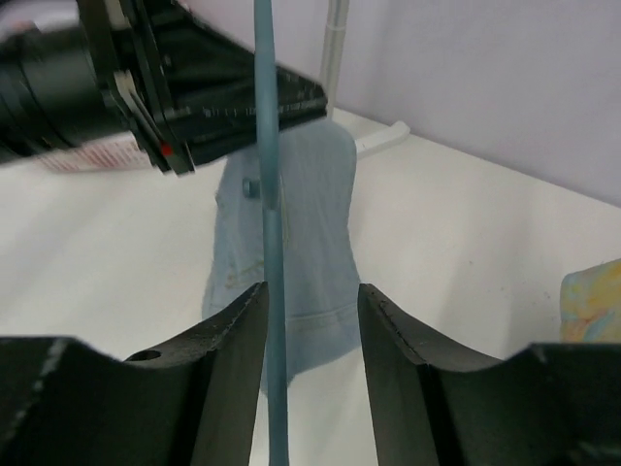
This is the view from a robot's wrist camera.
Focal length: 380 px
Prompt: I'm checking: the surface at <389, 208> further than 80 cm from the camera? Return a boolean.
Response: False

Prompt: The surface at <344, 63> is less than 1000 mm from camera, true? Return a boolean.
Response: True

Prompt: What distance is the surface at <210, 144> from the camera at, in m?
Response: 0.204 m

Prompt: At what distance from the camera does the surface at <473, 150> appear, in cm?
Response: 68.4 cm

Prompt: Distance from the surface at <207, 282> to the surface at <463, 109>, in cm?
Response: 49.2 cm

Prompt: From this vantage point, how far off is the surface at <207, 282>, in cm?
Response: 51.4 cm

